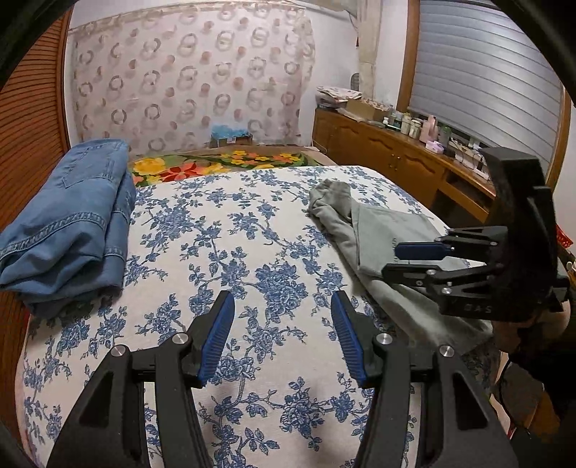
The camera is separated from the surface at (349,261) by 0.23 meters.
Measured from the camera, the farther of the surface at (341,373) and the surface at (419,128) is the surface at (419,128).
In the depth comparison of the surface at (358,114) and the surface at (305,127), the closer one is the surface at (358,114).
In this photo, of the surface at (422,116) and the surface at (282,76), the more distant one is the surface at (282,76).
